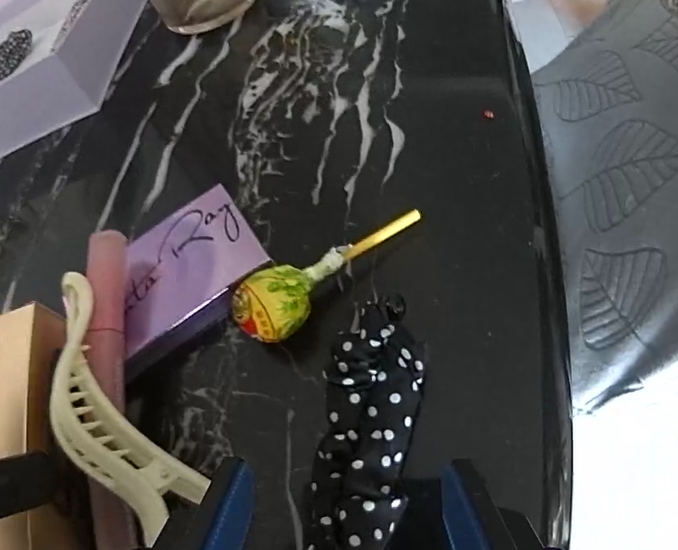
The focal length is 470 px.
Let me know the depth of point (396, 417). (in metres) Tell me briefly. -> Point (396, 417) lies at roughly 0.137 meters from the camera.
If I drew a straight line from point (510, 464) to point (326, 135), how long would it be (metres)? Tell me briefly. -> The real-world distance between point (510, 464) and point (326, 135) is approximately 0.167 meters.
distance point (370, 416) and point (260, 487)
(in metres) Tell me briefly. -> The distance from point (370, 416) to point (260, 487) is 0.051 meters.
